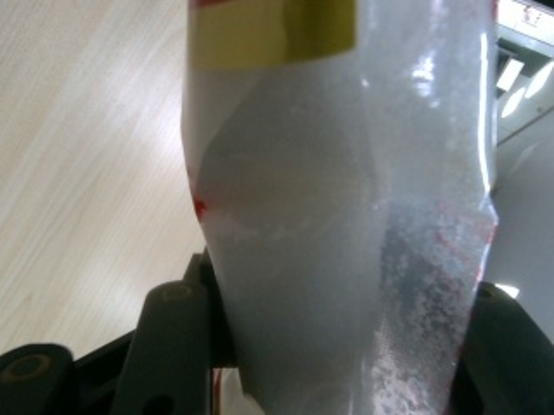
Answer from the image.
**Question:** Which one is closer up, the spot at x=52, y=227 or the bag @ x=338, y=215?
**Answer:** bag @ x=338, y=215

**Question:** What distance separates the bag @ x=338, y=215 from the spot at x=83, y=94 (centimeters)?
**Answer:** 17.0

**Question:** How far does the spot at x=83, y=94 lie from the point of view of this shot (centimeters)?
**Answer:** 18.3

